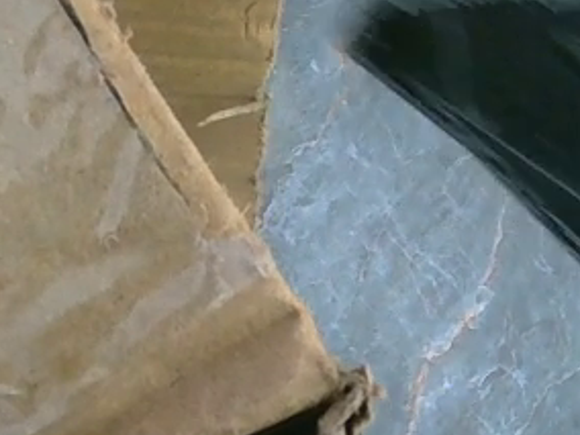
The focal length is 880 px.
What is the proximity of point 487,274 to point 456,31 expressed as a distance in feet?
1.117

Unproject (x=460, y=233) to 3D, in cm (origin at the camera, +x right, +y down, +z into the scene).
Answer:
(8.9, 0.9, 46.0)

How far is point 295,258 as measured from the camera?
390mm

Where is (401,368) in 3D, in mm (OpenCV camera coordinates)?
(54, 73, 418)

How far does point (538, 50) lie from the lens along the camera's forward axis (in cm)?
13.8

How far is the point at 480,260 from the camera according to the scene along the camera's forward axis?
46.6cm

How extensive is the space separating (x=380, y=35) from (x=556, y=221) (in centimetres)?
4.2

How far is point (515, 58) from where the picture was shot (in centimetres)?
14.0

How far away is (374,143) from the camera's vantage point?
431 mm

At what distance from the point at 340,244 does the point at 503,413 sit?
0.455 feet

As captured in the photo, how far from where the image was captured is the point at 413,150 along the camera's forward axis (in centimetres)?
44.8

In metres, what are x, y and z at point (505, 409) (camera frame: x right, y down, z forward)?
(0.116, 0.103, 0.461)

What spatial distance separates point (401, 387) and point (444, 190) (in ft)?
0.346

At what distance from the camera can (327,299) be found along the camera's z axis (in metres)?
0.398

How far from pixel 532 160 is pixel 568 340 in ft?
1.270

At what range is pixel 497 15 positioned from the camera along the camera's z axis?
0.454 feet

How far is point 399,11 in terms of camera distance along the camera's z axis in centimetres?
14.5
